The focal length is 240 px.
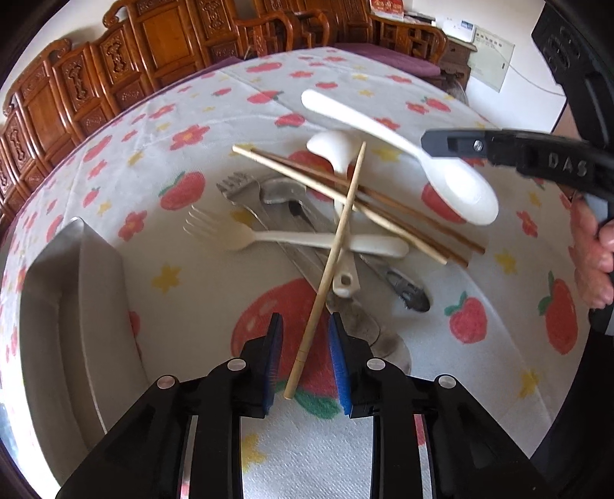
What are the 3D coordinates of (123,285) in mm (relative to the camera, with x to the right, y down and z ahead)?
(-148, 19, 148)

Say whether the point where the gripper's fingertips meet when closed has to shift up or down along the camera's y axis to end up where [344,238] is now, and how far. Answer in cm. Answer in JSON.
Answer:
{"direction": "up", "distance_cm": 4.9}

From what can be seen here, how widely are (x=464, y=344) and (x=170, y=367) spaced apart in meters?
0.193

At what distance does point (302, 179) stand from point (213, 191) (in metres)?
0.081

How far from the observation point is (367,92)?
282 mm

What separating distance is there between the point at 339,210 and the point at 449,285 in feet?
0.317

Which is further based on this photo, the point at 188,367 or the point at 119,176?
the point at 119,176

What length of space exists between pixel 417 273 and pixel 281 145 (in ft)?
0.570

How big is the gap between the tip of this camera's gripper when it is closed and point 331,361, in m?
0.027

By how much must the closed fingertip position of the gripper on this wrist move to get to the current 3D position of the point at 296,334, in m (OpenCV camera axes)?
(-0.006, 0.008, 0.003)

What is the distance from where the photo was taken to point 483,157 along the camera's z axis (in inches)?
3.78

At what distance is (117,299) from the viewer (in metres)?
0.130

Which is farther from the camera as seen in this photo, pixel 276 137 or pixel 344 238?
pixel 276 137

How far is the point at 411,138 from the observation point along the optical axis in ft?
0.725

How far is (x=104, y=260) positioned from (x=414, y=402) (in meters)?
0.207

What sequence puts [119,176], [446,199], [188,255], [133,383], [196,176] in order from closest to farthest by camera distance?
[133,383], [446,199], [188,255], [196,176], [119,176]

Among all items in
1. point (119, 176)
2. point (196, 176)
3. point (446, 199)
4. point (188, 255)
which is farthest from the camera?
point (119, 176)

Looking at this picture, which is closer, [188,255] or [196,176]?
[188,255]

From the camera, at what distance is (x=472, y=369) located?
0.114 m

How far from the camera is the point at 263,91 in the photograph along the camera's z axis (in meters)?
0.291

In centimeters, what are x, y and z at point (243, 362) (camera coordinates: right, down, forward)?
(-2.3, 3.7, 7.7)

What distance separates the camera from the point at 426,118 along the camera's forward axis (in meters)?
0.249

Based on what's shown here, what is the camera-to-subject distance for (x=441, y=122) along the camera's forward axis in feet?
0.807

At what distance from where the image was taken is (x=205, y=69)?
731 mm

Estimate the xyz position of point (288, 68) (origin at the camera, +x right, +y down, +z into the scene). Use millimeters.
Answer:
(-36, -384, 353)

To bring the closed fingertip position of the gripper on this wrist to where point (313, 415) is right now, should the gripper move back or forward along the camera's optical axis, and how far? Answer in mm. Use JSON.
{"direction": "back", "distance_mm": 20}

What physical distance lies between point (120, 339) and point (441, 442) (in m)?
0.173
